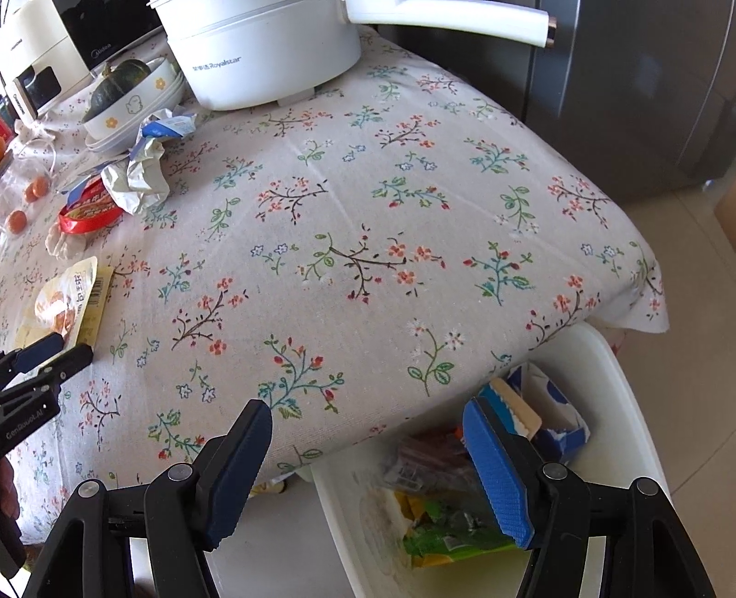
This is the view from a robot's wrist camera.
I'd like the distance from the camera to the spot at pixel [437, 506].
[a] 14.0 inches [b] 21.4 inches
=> a
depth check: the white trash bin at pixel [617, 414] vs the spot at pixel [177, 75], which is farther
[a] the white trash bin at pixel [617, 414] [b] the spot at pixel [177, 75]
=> b
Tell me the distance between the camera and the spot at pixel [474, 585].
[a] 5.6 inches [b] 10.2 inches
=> b
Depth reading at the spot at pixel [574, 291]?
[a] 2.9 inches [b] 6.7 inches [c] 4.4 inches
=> b
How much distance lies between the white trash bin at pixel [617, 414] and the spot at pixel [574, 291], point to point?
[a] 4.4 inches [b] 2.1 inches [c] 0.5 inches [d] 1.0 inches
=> a
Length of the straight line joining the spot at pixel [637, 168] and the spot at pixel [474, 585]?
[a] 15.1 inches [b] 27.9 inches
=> b
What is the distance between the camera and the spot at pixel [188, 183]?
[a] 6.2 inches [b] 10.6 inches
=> b
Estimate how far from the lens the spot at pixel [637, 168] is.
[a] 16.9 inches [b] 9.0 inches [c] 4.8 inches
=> a
